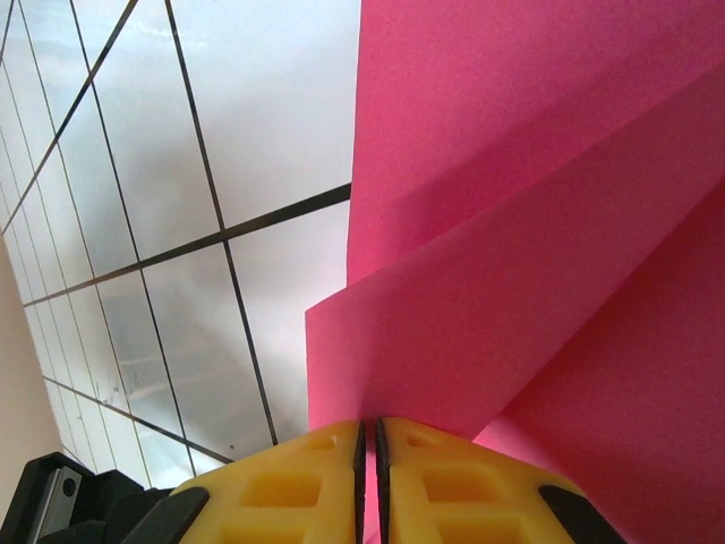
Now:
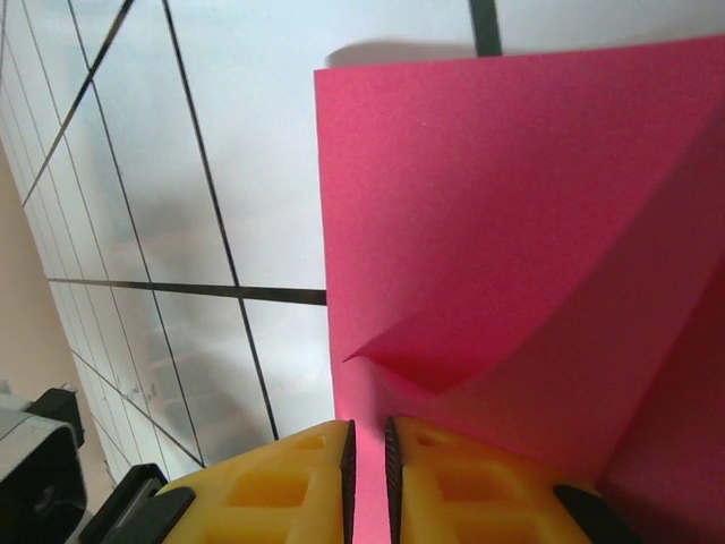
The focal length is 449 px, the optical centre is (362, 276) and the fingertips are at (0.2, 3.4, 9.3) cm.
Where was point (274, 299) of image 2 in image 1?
[265, 225]
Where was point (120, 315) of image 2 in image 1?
[105, 313]
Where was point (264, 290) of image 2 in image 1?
[252, 222]
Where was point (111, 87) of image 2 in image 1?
[110, 82]
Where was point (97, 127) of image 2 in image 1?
[93, 122]
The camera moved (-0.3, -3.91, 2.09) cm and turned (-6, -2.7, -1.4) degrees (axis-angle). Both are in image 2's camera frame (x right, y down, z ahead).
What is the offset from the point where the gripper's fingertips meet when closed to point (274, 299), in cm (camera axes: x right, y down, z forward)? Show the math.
Same point in image 1: (265, 225)
Lens distortion: small
With the camera's turn undone = (265, 225) rotated by (6, 2.7, 1.4) degrees = (287, 175)
Shift in y = 175 − 299 = -124 px
Pixels from centre = 175 − 276 = -101 px
Depth = (focal length × move down − pixels from centre × move ahead) ÷ shift = (449 × (-3.91) − (-101) × 2.09) ÷ (-124) = (-1755.59 − (-211.09)) ÷ (-124) = -1544.5 ÷ (-124) = 12.5 cm
Right of the camera = (x − centre x) × depth ÷ focal length = (274 − 362) × 12.5 ÷ 449 = -2.4 cm
Down from the camera = (y − centre y) × depth ÷ focal length = (299 − 276) × 12.5 ÷ 449 = 0.6 cm
From the fingertips = (right, down, depth) − fingertips = (-2.4, 0.6, 12.5) − (0.2, 3.4, 9.3) = (-2.6, -2.8, 3.2) cm
If I closed now, would that point be between the fingertips? no
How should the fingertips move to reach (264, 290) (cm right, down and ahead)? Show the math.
Same point in image 1: (252, 222)
Lens distortion: small
With the camera's turn undone = (252, 222) rotated by (6, 2.7, 1.4) degrees = (274, 172)
Shift in y = 172 − 290 = -118 px
Pixels from centre = 172 − 276 = -104 px
Depth = (focal length × move down − pixels from centre × move ahead) ÷ shift = (449 × (-3.91) − (-104) × 2.09) ÷ (-118) = (-1755.59 − (-217.36)) ÷ (-118) = -1538.23 ÷ (-118) = 13.0 cm
Right of the camera = (x − centre x) × depth ÷ focal length = (264 − 362) × 13.0 ÷ 449 = -2.8 cm
Down from the camera = (y − centre y) × depth ÷ focal length = (290 − 276) × 13.0 ÷ 449 = 0.4 cm
From the fingertips = (right, down, depth) − fingertips = (-2.8, 0.4, 13.0) − (0.2, 3.4, 9.3) = (-3.0, -3.0, 3.7) cm
If I closed now, would that point be between the fingertips? no
